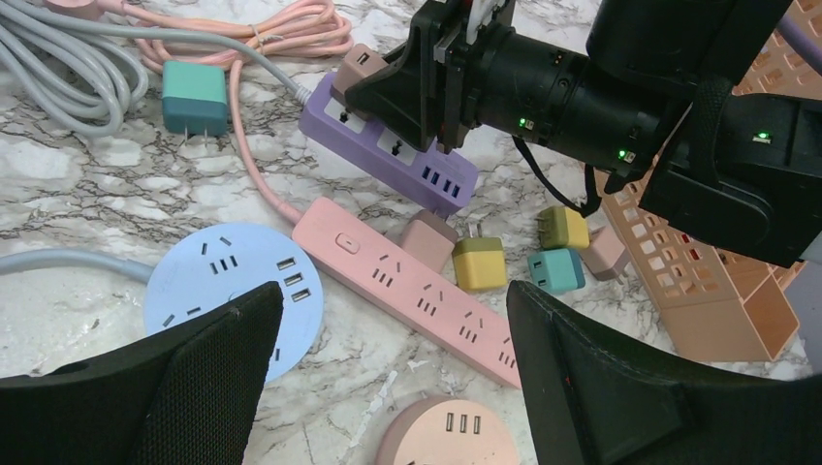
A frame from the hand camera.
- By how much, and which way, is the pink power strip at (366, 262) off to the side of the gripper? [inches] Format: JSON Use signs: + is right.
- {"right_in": -1.1}
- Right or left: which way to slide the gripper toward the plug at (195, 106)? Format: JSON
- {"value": "left"}
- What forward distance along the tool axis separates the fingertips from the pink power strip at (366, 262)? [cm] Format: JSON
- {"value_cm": 10.7}
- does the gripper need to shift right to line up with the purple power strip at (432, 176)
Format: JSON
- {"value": true}
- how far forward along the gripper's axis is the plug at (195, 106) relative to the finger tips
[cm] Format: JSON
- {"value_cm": 17.8}
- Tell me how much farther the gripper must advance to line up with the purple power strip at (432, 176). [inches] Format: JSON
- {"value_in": 7.4}
